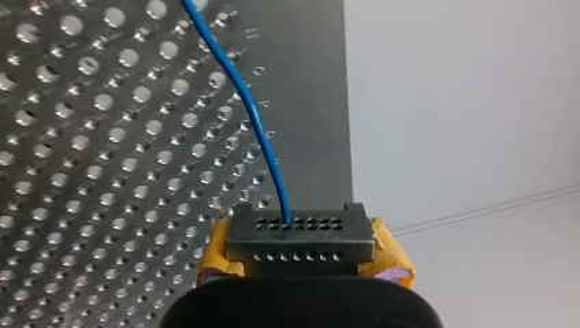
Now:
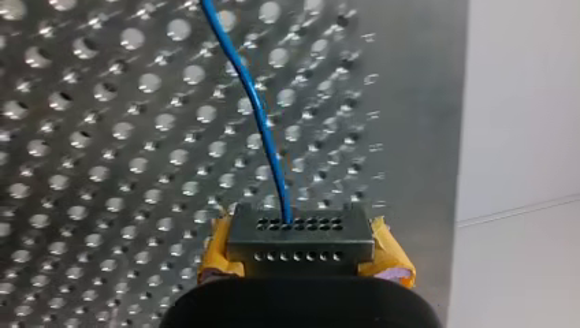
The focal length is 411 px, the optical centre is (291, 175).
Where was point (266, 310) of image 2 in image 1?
on the gripper
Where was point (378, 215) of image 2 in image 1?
hidden
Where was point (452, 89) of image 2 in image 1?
[337, 141]
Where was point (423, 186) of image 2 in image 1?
hidden
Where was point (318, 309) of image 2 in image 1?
on the gripper
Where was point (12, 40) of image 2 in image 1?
out of view
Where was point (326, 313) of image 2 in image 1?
on the gripper
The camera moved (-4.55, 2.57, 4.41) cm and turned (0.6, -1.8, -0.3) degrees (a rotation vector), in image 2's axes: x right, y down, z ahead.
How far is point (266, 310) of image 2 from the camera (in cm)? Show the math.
Same point in image 1: it moves with the camera, so can't triangulate
Estimated depth ≈ 7.7 cm
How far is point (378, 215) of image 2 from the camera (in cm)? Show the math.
Same point in image 1: hidden, so can't triangulate
Estimated depth ≈ 25.2 cm
